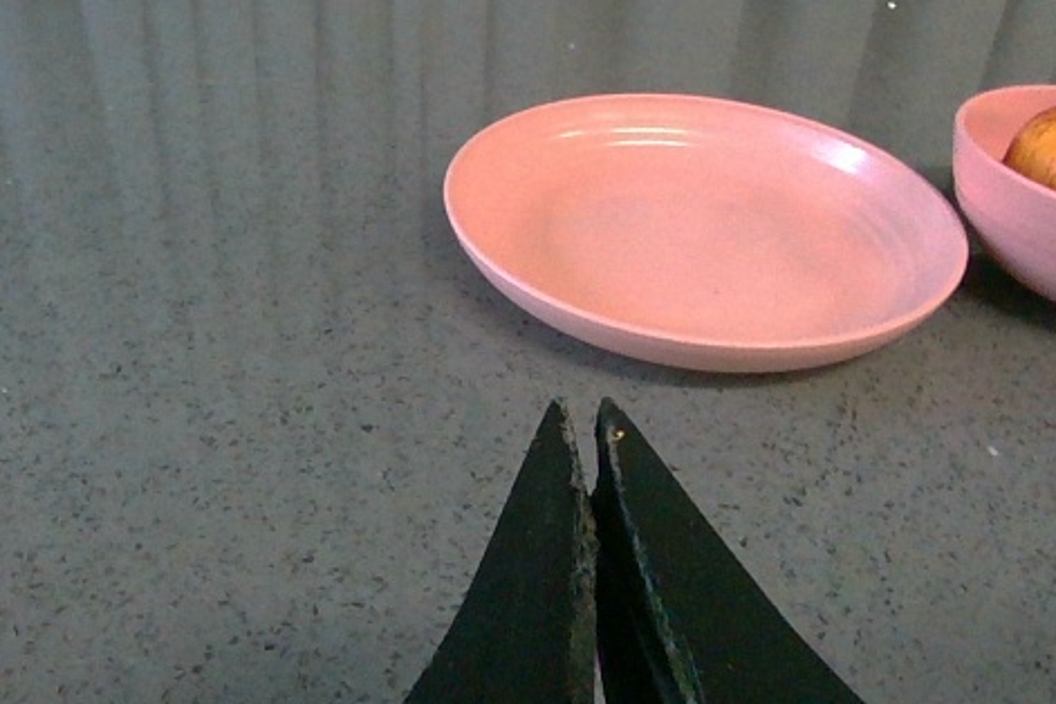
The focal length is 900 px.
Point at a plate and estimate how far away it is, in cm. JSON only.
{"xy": [687, 232], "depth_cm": 36.7}
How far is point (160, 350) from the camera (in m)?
0.302
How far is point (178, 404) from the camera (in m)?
0.279
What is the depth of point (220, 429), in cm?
27.0
